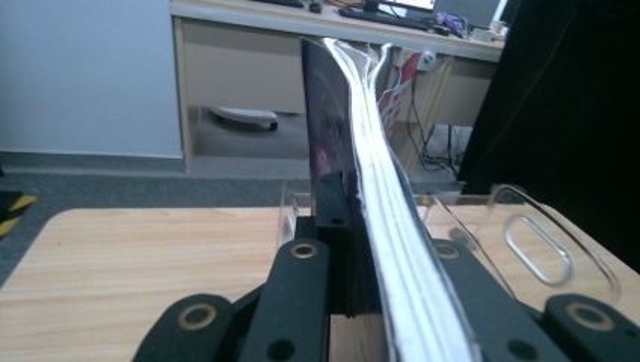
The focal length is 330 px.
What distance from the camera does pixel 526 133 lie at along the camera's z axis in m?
1.393

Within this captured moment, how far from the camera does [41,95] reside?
130.5 cm

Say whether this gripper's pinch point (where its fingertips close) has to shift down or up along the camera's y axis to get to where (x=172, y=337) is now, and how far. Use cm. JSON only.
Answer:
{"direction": "down", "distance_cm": 1.9}

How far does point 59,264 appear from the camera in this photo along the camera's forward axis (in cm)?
34.1

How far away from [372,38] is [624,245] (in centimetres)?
121.1

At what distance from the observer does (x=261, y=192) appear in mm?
1567

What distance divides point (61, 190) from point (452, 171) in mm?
2036

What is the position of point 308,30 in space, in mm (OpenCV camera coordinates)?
(-48, -611, 1326)

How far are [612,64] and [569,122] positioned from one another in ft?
0.816

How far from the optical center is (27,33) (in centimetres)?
118.2

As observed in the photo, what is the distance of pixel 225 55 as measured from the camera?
4.413 ft

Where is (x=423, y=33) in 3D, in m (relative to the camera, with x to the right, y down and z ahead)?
(0.460, -0.659, 1.457)

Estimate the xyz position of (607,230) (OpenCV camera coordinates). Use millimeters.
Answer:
(1065, 181, 1205)

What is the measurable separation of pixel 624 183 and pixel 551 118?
34.7 centimetres

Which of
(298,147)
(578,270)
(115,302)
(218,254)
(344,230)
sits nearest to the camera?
(344,230)

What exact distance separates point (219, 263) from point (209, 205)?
43.77 inches

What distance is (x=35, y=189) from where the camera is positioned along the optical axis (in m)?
1.341

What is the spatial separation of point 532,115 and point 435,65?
0.466m

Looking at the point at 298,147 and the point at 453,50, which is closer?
the point at 453,50

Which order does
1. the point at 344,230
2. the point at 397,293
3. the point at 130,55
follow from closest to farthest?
the point at 397,293, the point at 344,230, the point at 130,55

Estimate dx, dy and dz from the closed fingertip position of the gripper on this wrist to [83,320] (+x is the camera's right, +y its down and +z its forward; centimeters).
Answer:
(-22.7, 12.1, 18.5)

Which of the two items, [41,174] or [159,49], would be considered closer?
[159,49]

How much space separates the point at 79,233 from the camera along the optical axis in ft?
1.245

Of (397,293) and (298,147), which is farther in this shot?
(298,147)

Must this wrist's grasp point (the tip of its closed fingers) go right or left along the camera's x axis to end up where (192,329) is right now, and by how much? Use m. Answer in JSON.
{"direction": "left", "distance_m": 0.032}

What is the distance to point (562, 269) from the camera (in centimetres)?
45.1

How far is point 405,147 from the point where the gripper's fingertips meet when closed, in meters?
1.775
